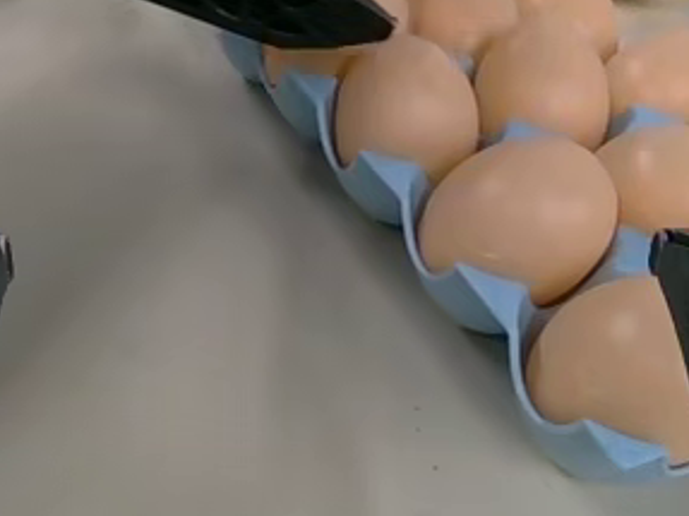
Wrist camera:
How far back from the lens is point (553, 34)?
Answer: 30.9 centimetres
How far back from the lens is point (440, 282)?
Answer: 25.1 centimetres
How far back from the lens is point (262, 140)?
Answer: 33.1 centimetres
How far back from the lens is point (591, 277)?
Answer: 25.0 centimetres
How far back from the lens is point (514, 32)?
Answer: 31.5 centimetres
